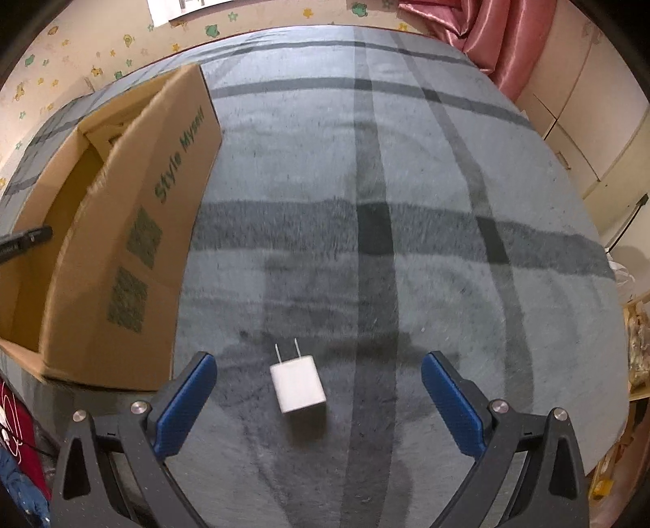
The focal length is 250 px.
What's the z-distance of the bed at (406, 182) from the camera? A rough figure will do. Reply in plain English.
The bed at (406, 182) is at a depth of 216mm.

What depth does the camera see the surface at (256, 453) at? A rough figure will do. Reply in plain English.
The surface at (256, 453) has a depth from the camera of 133mm.

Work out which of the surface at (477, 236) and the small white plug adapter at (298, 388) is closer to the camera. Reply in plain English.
Of the surface at (477, 236) and the small white plug adapter at (298, 388), the camera is closer to the small white plug adapter at (298, 388).

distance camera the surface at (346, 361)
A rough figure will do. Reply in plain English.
From the lens, the surface at (346, 361) is about 158mm away.

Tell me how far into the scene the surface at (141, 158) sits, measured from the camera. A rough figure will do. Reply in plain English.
The picture puts the surface at (141, 158) at a depth of 121mm.

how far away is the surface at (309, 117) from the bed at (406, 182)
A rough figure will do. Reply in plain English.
Going straight from the bed at (406, 182) to the surface at (309, 117) covers 157mm.

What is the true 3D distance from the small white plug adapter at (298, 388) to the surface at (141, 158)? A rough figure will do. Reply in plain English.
A straight line from the small white plug adapter at (298, 388) to the surface at (141, 158) would be 181mm long.

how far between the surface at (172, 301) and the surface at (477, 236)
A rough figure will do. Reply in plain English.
A string stretched from the surface at (172, 301) to the surface at (477, 236) would measure 263mm.

